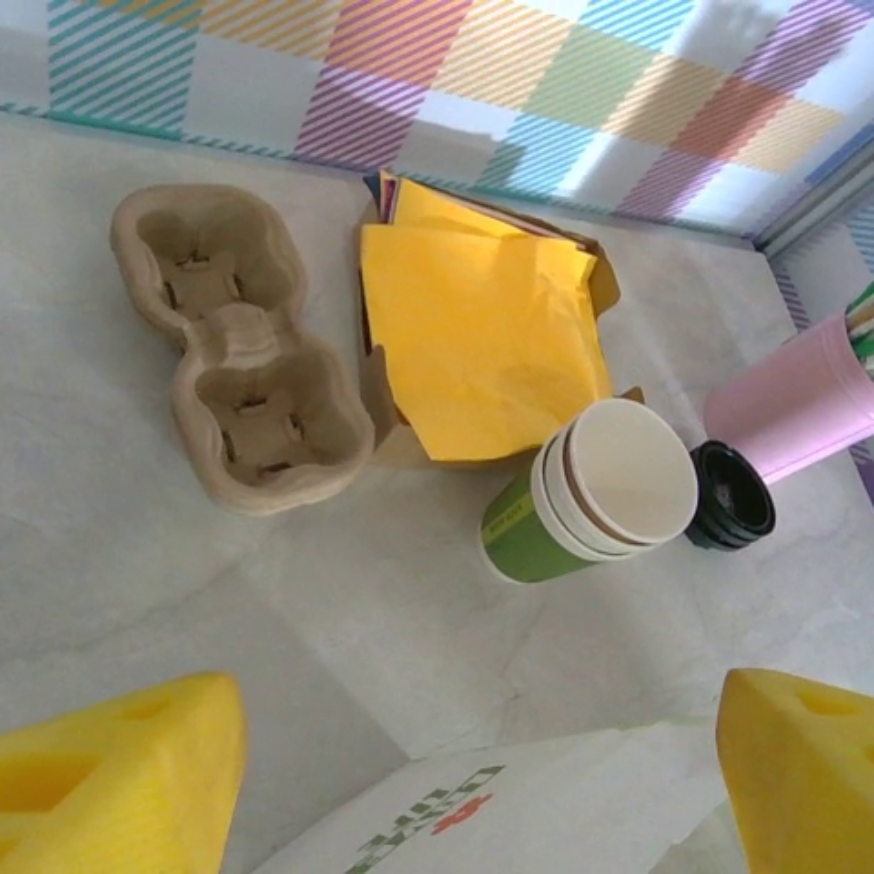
Q1. Left or right: where is the white paper bag at (599, 802) relative to the jaws? Reply in plain English.
A1. In this image, the white paper bag at (599, 802) sits on the gripper's right.

Q2. Where along the depth axis is the white paper bag at (599, 802), counting from the camera? (in centimeters) Reply in plain English.
A2. Looking through the camera, the white paper bag at (599, 802) is about 21.0 cm away.

Q3. For the gripper to line up with the white paper bag at (599, 802), what vertical move in the gripper frame is needed? (in centimeters) Reply in plain English.
A3. In the end effector frame, the vertical misalignment between the approach axis and the white paper bag at (599, 802) is 11.6 cm down.

